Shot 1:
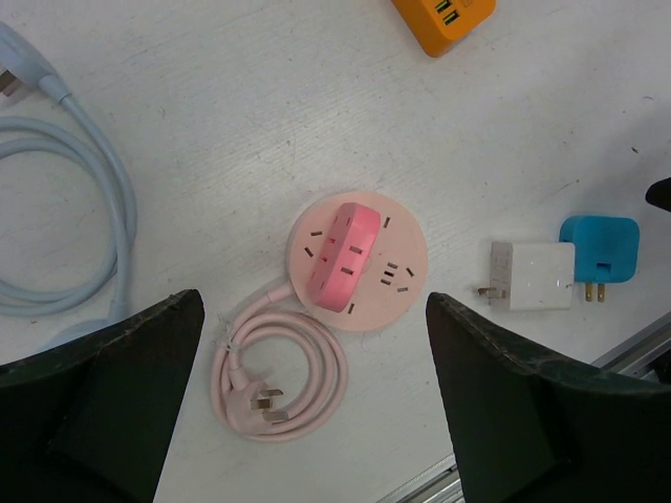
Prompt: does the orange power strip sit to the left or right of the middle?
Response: right

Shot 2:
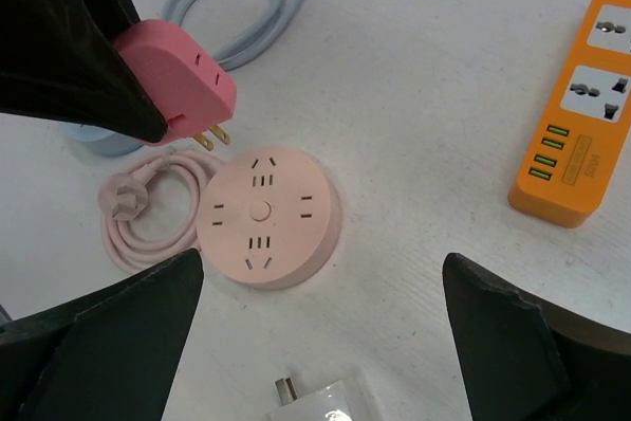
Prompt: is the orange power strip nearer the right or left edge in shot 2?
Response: right

